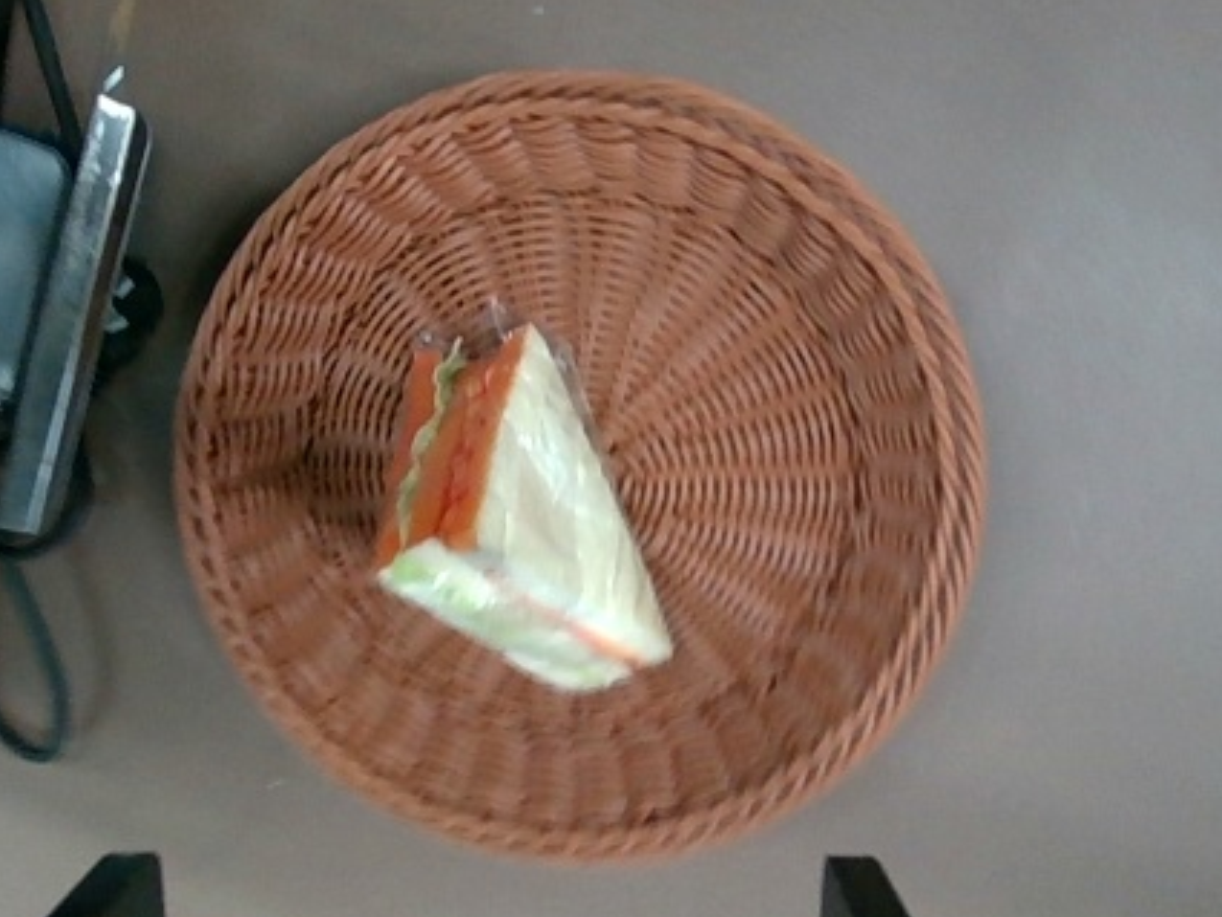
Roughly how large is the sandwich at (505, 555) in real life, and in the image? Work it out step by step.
True size ≈ 14.1 cm
Opposite edges: (420, 349), (560, 689)
Size in the image = √((560 - 420)² + (689 - 349)²) = 368 px
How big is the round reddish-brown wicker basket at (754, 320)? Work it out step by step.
True size ≈ 28.8 cm
Opposite edges: (176, 465), (981, 465)
Size in the image = 981 - 176 = 805 px
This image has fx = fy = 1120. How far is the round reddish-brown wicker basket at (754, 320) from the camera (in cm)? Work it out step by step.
Distance from the camera = focal length × true size / size in the image = 1120 × 28.8 / 805 = 40.1 cm
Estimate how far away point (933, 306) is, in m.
0.374
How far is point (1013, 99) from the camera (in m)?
0.408
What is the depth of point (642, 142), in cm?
38.0
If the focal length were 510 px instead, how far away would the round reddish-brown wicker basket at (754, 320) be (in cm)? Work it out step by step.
Distance from the camera = focal length × true size / size in the image = 510 × 28.8 / 805 = 18.2 cm
